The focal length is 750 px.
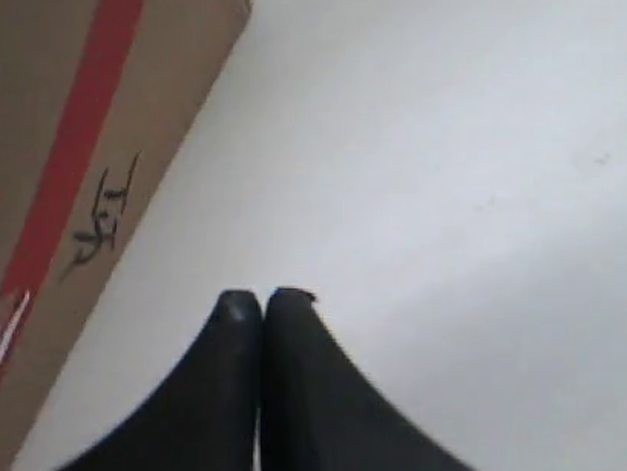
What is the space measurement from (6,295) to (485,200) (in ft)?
0.519

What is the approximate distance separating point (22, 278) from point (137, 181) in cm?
6.3

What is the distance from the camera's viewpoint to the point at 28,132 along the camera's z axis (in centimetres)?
15.7

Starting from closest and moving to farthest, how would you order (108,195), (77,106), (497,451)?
(77,106) < (108,195) < (497,451)

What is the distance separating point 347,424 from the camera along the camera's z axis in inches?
3.12

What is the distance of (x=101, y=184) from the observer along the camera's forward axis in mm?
216

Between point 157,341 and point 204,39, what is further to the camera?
point 157,341

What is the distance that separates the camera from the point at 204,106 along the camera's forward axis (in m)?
0.276

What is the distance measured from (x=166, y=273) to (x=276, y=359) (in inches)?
7.19

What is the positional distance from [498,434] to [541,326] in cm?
3.8

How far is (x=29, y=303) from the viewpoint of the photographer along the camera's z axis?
0.207 m

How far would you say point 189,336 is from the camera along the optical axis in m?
0.269

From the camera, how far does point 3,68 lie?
0.445ft

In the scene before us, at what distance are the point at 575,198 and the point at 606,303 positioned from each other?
1.37 inches

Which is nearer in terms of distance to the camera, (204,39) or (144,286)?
(204,39)

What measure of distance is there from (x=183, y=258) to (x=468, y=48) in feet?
0.415

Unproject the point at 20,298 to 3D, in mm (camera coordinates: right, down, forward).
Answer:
(-78, 17, 199)

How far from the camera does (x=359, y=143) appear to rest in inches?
10.64

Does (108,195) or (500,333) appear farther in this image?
(500,333)

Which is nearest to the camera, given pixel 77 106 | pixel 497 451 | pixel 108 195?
pixel 77 106

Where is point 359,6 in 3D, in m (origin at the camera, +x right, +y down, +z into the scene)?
(0.017, -0.084, 0.275)

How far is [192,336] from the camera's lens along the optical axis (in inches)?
10.57

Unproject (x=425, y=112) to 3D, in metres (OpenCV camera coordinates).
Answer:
(0.039, -0.043, 0.269)
